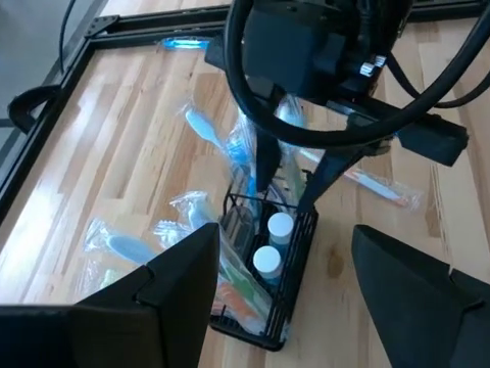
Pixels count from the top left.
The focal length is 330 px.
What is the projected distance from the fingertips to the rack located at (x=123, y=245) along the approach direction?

about 0.093 meters

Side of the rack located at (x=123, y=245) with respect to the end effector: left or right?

left

